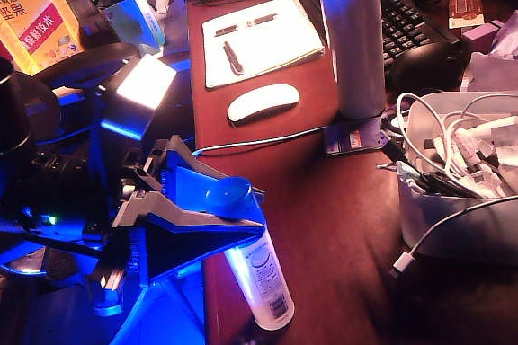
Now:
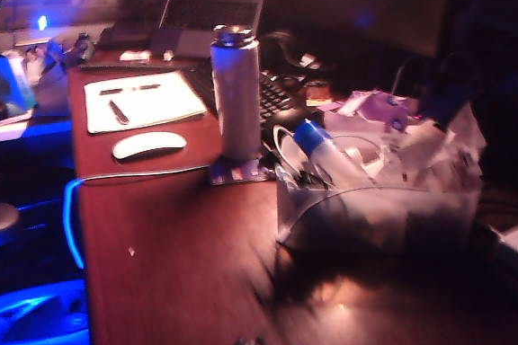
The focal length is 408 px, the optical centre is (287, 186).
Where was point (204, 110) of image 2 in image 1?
[321, 48]
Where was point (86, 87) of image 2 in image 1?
[203, 26]
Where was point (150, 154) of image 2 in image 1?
[264, 114]
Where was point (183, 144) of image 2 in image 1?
[298, 97]
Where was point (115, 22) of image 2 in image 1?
out of view
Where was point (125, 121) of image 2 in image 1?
[239, 70]
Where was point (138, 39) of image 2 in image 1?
out of view
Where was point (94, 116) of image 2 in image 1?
[211, 65]
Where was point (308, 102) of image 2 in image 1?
[452, 23]
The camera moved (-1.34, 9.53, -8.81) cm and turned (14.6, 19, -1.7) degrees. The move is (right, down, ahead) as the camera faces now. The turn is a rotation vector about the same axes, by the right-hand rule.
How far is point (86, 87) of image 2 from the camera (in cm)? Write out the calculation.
Same point in image 1: (203, 26)
Lens distortion: small
Without the rotation = (203, 26) rotated by (-14.6, -19, 1.7) degrees = (61, 121)
Disparity in y = 121 - 87 = 34 px
Pixels from centre = 121 - 186 = -65 px
Depth = (focal length * move down - pixels from centre * move ahead) / disparity = (408 * 9.53 - (-65) * (-8.81)) / 34 = (3888.24 - 572.65) / 34 = 3315.59 / 34 = 97.5 cm
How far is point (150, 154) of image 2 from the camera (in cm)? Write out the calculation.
Same point in image 1: (264, 114)
Lens distortion: small
Without the rotation = (264, 114) rotated by (-14.6, -19, 1.7) degrees = (122, 215)
Disparity in y = 215 - 154 = 61 px
Pixels from centre = 215 - 186 = 29 px
Depth = (focal length * move down - pixels from centre * move ahead) / disparity = (408 * 9.53 - 29 * (-8.81)) / 61 = (3888.24 - (-255.49)) / 61 = 4143.73 / 61 = 67.9 cm
